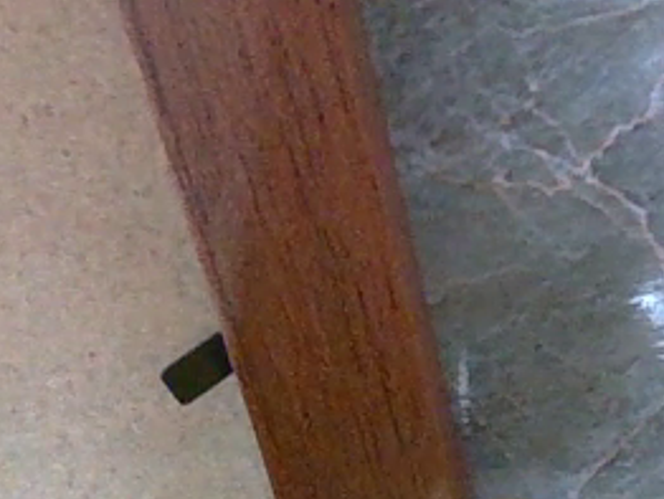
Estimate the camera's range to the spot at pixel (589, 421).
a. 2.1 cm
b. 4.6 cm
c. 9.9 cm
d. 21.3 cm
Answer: c.
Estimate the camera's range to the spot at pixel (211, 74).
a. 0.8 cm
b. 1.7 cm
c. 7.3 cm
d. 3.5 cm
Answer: c.
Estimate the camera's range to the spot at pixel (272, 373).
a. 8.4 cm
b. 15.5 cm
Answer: a.
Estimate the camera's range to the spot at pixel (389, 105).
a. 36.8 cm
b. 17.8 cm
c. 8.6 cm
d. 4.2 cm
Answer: c.
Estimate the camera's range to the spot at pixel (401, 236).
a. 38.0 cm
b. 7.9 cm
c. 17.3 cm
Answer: b.
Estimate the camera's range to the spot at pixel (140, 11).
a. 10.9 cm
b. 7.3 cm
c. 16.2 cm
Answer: b.
